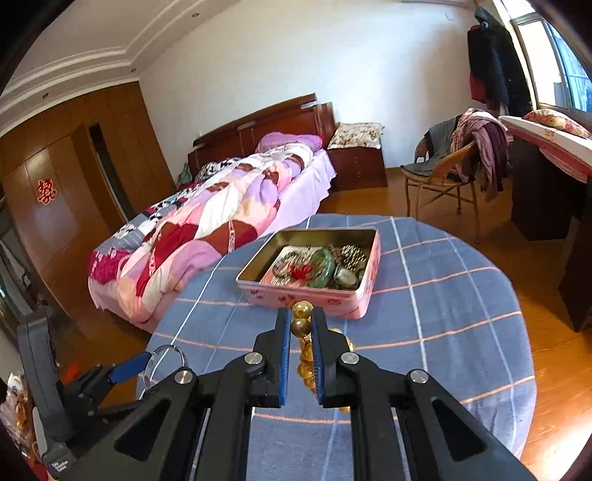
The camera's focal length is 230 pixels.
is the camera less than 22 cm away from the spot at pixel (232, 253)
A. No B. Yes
A
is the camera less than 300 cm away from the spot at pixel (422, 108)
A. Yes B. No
A
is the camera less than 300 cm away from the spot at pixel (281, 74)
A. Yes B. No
A
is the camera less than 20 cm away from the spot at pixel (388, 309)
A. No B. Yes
A
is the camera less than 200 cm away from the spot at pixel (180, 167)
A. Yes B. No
B
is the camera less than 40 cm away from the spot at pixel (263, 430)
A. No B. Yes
B
